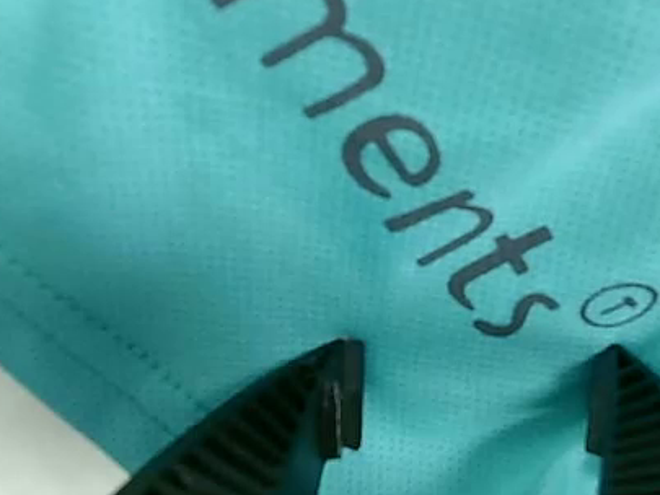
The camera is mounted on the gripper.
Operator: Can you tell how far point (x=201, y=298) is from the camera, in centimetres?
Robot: around 11.2 centimetres
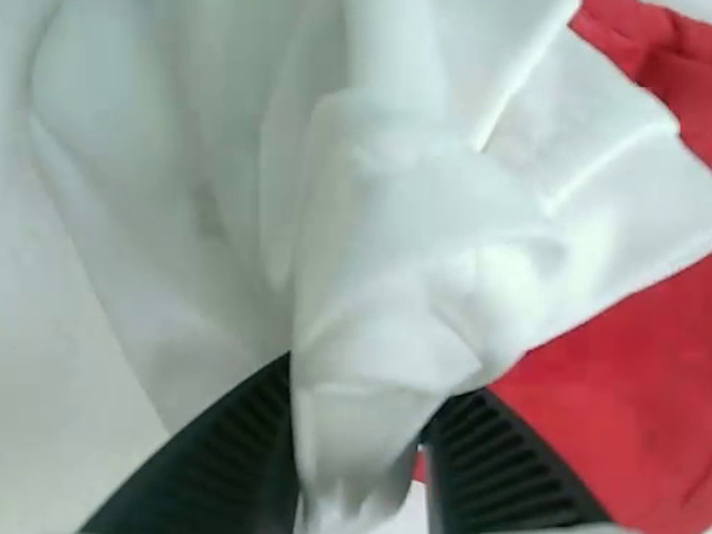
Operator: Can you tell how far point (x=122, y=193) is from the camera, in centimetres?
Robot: around 18.1 centimetres
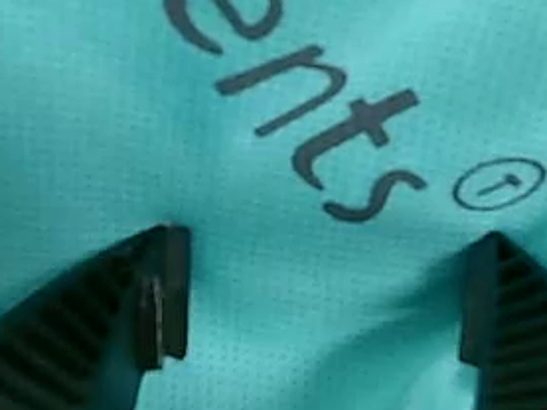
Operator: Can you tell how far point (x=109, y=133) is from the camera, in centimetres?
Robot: around 11.1 centimetres
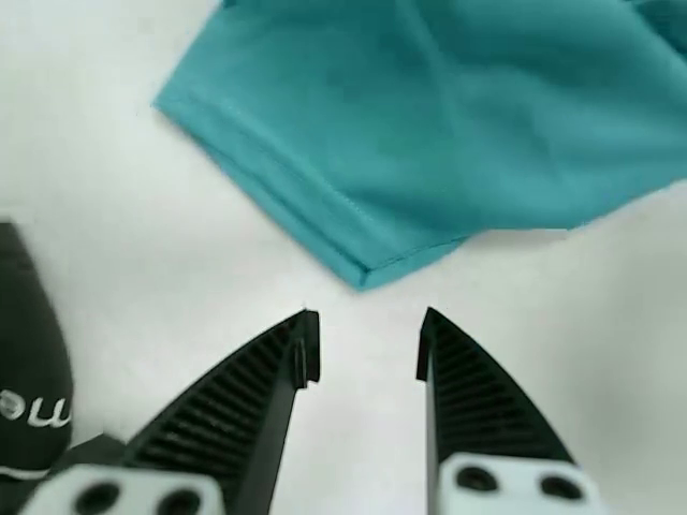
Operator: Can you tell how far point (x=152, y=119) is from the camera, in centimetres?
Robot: around 19.1 centimetres
